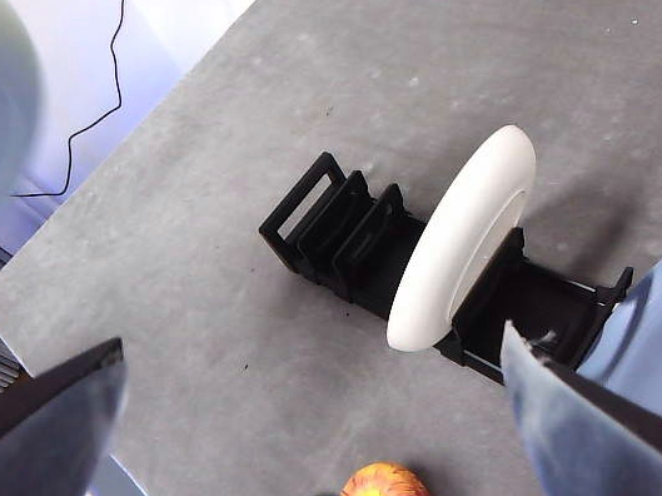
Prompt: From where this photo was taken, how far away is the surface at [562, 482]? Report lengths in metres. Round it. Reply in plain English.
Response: Relative to the camera, the surface at [562, 482] sits at a depth of 0.11 metres.

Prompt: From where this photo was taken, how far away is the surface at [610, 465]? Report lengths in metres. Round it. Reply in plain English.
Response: Relative to the camera, the surface at [610, 465] sits at a depth of 0.10 metres.

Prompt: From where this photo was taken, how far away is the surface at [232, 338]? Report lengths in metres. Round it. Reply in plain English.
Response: Relative to the camera, the surface at [232, 338] sits at a depth of 0.62 metres.

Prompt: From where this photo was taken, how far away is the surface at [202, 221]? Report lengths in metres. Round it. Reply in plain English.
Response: Relative to the camera, the surface at [202, 221] sits at a depth of 0.76 metres.

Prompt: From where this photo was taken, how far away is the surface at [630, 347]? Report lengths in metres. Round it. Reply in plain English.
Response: Relative to the camera, the surface at [630, 347] sits at a depth of 0.46 metres.

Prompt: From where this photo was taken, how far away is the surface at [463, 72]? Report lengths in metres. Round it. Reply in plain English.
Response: Relative to the camera, the surface at [463, 72] sits at a depth of 0.73 metres.

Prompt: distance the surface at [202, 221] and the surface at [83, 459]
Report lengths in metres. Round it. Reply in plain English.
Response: The straight-line distance between the surface at [202, 221] and the surface at [83, 459] is 0.66 metres.

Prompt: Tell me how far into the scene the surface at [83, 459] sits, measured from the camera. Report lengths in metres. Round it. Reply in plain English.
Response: From the viewpoint of this photo, the surface at [83, 459] is 0.11 metres away.

